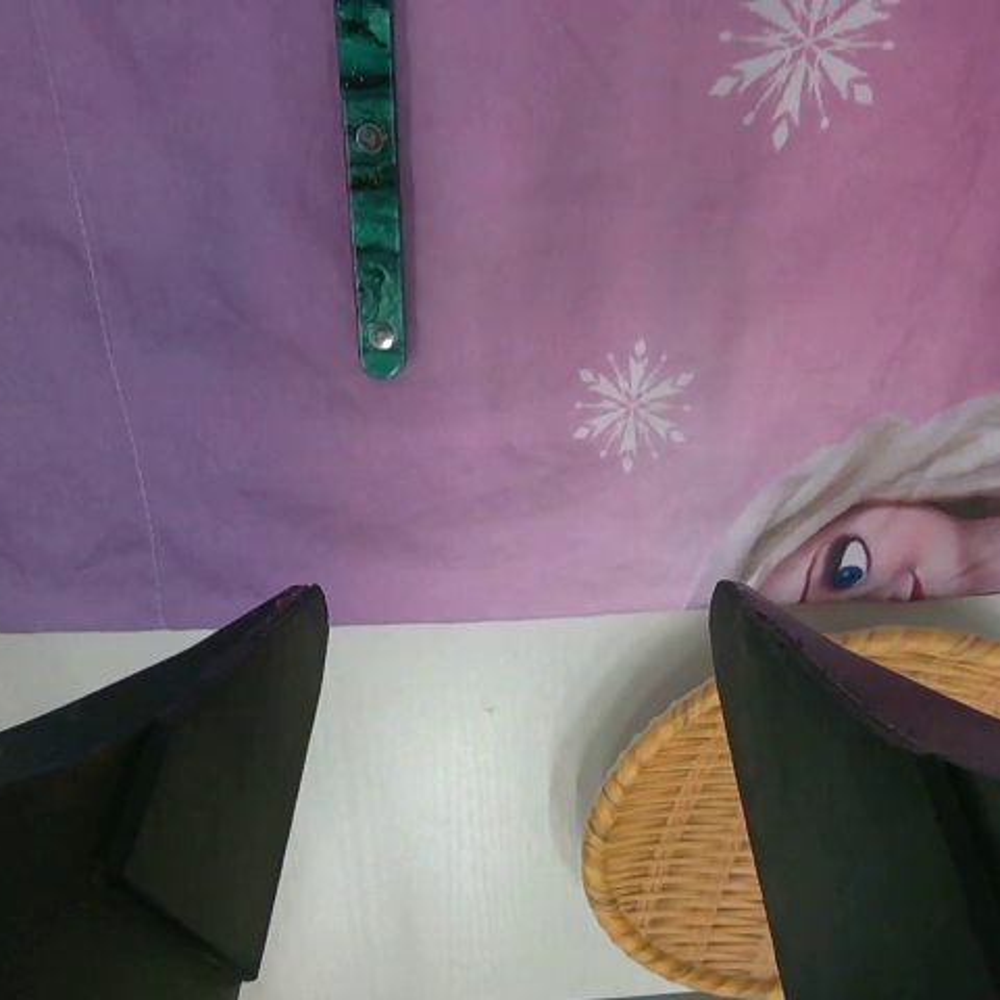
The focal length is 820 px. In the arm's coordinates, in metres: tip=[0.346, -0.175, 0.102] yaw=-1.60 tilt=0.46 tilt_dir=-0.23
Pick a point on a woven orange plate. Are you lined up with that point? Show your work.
Woven orange plate: at (669, 865)
Where the gripper would land: (490, 449)
Offset right in the image ≈ 0.061 m
Offset up in the image ≈ -0.162 m
Image right, in the arm's axes = (cos(yaw), sin(yaw)) = (cos(-1.60), sin(-1.60)) = (-0.029, -1.000)
Image up, in the arm's axes = (-sin(yaw), cos(yaw)) = (1.000, -0.029)
Move = offset right × image right + offset up × image up = 0.061 × (-0.029, -1.000) + (-0.162) × (1.000, -0.029) = (-0.164, -0.056) m
Goal = tip + move = (0.346, -0.175) + (-0.164, -0.056) = (0.182, -0.231) m
Length of the move = √((-0.164)² + (-0.056)²) = 0.173 m
Lined up (within 0.02 m)? 0.173 ≥ 0.02, so no
